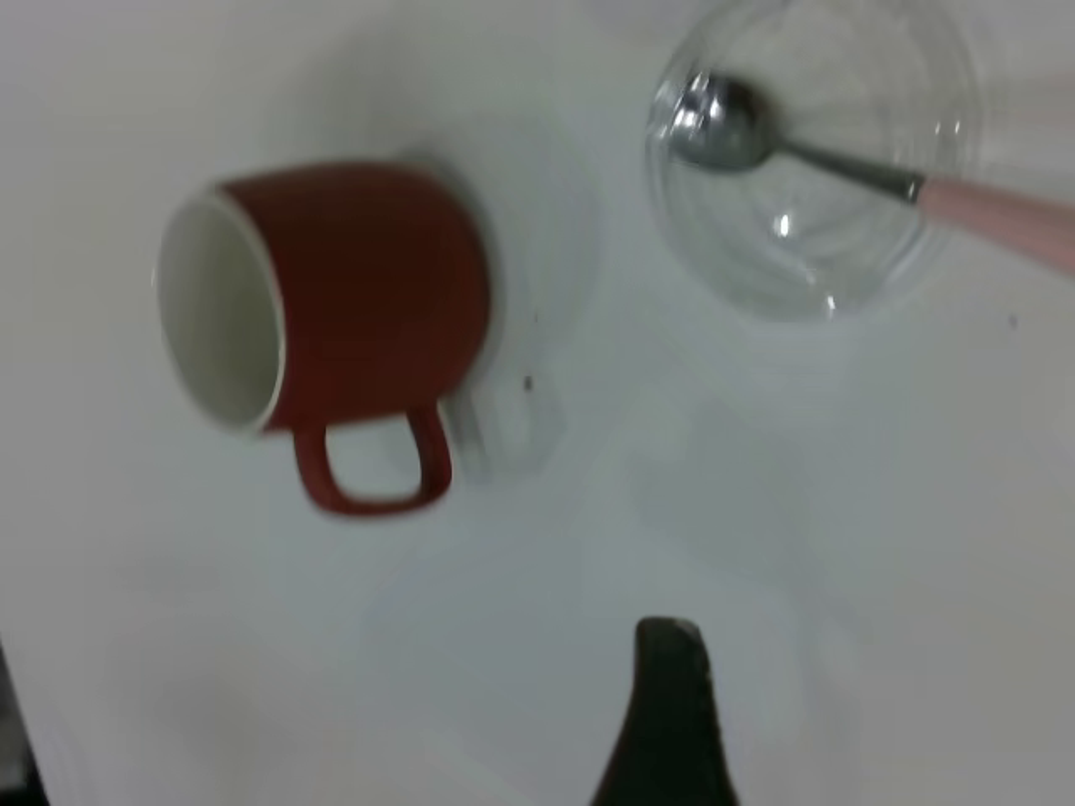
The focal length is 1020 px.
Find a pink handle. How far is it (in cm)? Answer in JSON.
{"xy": [1035, 227], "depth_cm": 24.0}
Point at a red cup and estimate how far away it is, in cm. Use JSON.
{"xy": [323, 289], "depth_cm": 30.9}
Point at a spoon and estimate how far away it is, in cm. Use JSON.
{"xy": [726, 126], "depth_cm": 28.9}
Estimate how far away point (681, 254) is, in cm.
30.8
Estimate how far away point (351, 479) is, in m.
0.451
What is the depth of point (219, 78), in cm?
45.8
